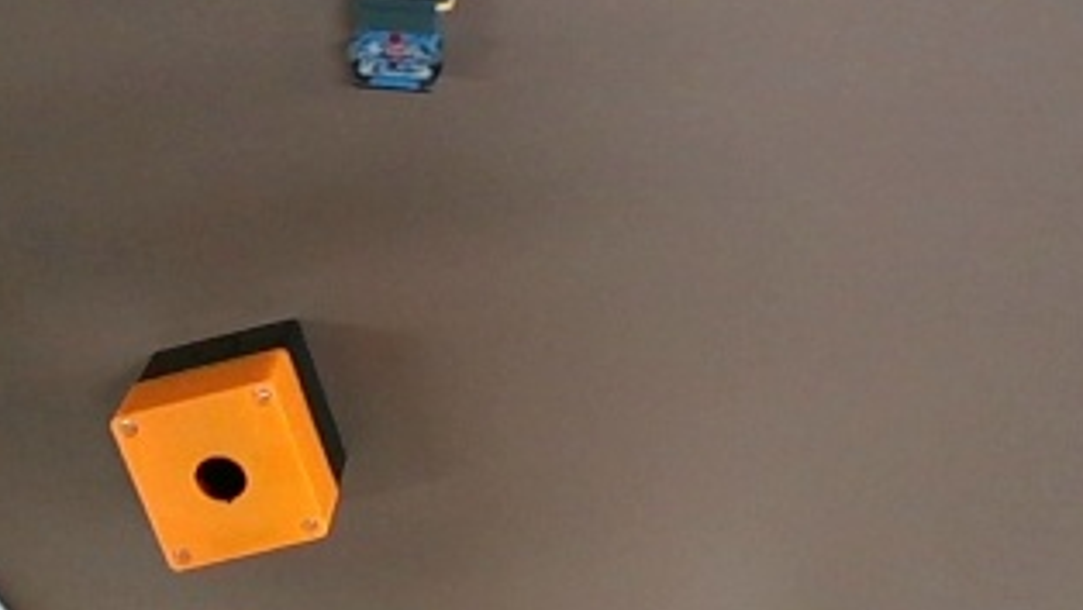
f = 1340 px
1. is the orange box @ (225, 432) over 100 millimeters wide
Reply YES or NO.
NO
